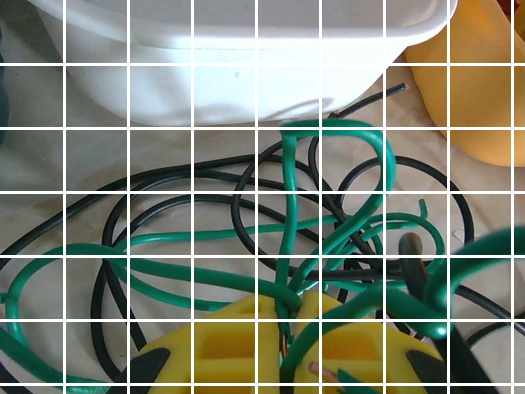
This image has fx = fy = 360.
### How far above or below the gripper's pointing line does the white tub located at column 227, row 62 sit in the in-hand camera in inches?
Up by 2.2 inches.

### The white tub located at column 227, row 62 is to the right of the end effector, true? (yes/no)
No.

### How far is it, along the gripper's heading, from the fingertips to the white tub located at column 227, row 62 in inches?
Approximately 1.7 inches.

